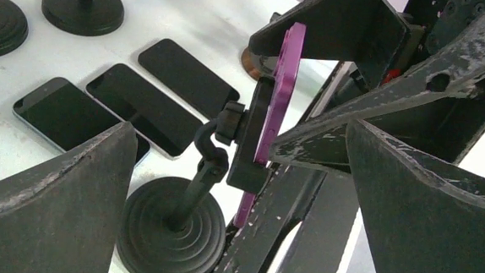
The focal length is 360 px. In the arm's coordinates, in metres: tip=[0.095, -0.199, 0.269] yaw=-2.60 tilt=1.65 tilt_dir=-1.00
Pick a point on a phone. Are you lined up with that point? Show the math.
Phone: at (58, 111)
Going straight down, the gripper lands: below the image
Offset right in the image ≈ -0.122 m
Offset up in the image ≈ 0.171 m
Image right, in the arm's axes = (cos(yaw), sin(yaw)) = (cos(-2.60), sin(-2.60)) = (-0.857, -0.516)
Image up, in the arm's axes = (-sin(yaw), cos(yaw)) = (0.516, -0.857)
Move = offset right × image right + offset up × image up = -0.122 × (-0.857, -0.516) + 0.171 × (0.516, -0.857) = (0.193, -0.084) m
Target = tip + move = (0.095, -0.199) + (0.193, -0.084) = (0.288, -0.283) m
Distance to move = √(0.193² + (-0.084)²) = 0.210 m
Lined up (within 0.02 m)? 0.210 ≥ 0.02, so no
